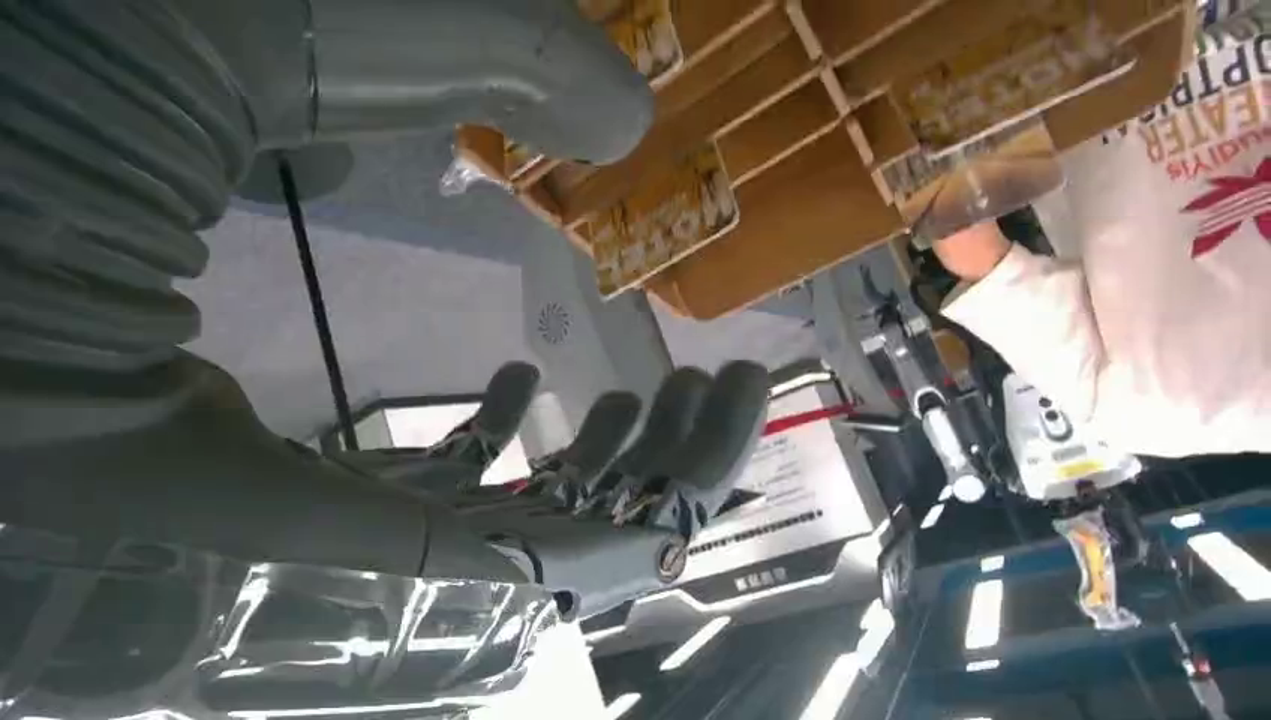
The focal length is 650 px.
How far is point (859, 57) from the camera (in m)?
0.21
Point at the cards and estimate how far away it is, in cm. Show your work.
Pixel: (655, 228)
Endpoints: (593, 259), (728, 179)
Span in pixels = sqrt((728 - 593)^2 + (259 - 179)^2) = 157 px
Real span ≈ 5.4 cm
Distance from the camera = focal length * real span / span in pixels = 650 * 5.4 / 157 = 22.4 cm
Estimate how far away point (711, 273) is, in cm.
29.3
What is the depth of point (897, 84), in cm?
20.5
